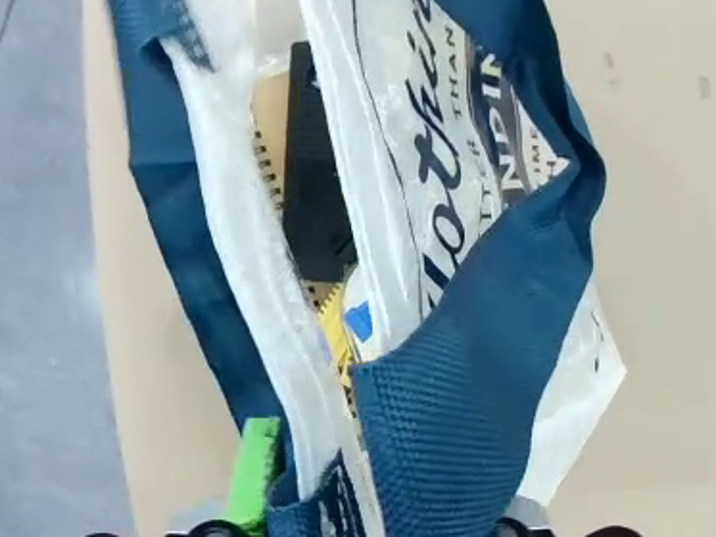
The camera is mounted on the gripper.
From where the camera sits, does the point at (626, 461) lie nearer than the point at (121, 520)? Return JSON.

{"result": true}

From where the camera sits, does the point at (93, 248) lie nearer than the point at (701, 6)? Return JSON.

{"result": false}

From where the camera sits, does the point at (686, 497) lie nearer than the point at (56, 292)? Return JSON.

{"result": true}

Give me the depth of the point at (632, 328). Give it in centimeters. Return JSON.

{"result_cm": 37}

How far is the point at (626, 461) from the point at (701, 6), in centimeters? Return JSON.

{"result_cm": 27}

